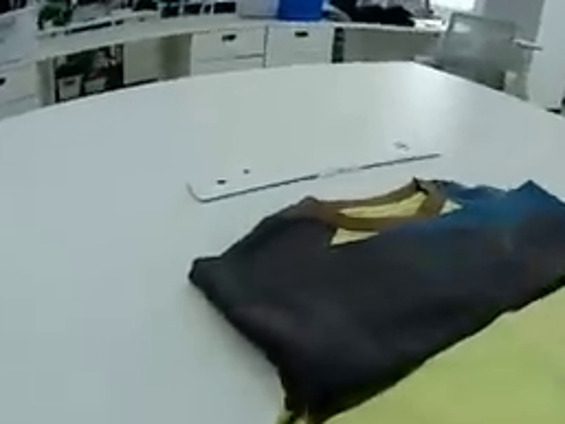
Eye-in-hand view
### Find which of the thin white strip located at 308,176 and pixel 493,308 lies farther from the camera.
thin white strip located at 308,176

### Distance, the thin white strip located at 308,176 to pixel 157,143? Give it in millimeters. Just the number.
233

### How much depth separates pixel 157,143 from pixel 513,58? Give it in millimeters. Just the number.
1961

